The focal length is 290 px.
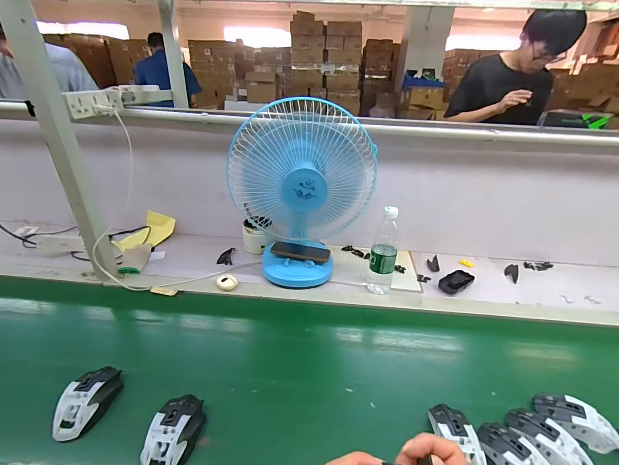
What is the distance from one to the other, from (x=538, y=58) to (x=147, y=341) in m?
1.808

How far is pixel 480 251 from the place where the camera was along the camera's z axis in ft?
3.080

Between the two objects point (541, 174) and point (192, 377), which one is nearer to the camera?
point (541, 174)

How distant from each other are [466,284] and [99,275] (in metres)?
0.966

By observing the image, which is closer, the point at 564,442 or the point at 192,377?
the point at 564,442

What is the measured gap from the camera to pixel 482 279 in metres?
0.814

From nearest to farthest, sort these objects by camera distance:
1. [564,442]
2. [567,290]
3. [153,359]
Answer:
[564,442], [567,290], [153,359]

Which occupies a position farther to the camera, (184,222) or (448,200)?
(184,222)

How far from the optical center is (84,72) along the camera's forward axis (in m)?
1.661

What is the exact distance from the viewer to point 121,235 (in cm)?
96.8

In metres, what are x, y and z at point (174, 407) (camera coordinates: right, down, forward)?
(-0.211, 0.275, 0.453)

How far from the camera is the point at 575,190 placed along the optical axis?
2.858ft

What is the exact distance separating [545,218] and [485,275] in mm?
305

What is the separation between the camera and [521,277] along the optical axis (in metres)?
0.843

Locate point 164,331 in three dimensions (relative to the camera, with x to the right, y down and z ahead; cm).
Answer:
(-46.7, 31.7, 92.6)

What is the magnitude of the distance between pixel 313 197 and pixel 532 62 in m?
1.260

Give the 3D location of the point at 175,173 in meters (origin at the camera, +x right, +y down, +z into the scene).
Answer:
(-0.439, -0.195, 0.946)

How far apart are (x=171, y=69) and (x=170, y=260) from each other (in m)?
0.684

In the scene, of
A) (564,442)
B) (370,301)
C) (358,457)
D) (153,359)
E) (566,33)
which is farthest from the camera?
(566,33)

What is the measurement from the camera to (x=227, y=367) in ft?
3.445

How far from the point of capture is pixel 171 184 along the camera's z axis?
96.5cm

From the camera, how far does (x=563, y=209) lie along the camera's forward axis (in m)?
0.902

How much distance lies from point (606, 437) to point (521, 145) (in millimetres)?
655
